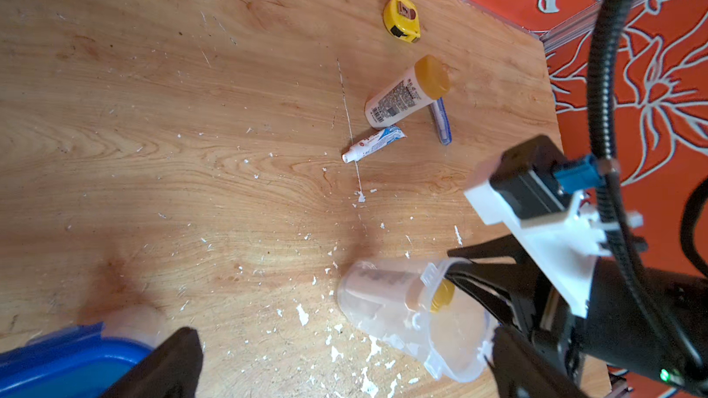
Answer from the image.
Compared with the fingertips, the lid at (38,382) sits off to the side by 4.4in to the left.
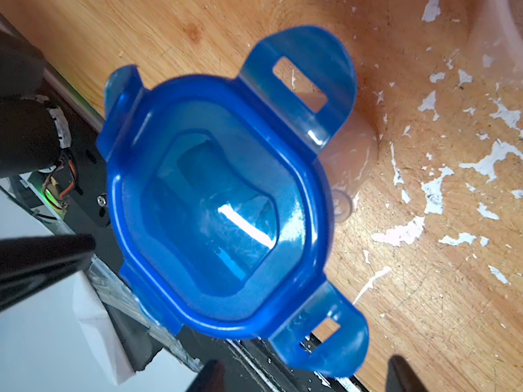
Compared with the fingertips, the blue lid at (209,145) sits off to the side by 1.2in to the left.
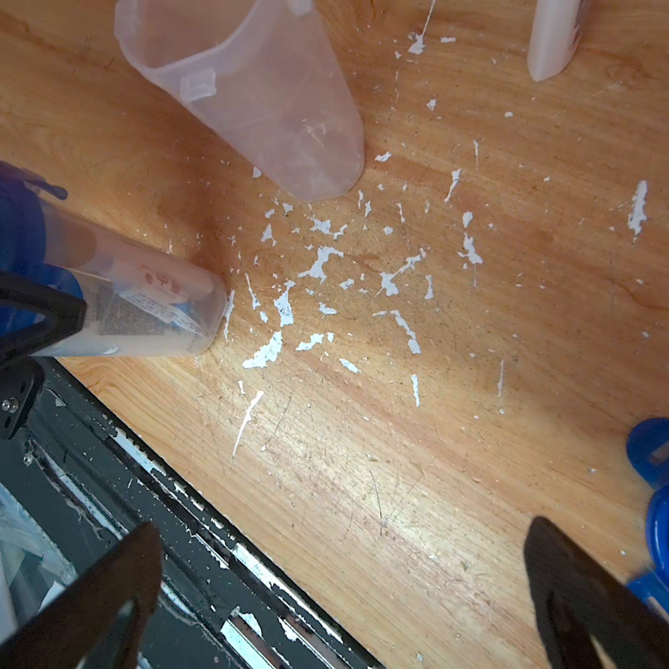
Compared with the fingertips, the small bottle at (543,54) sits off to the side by 4.4in to the right.
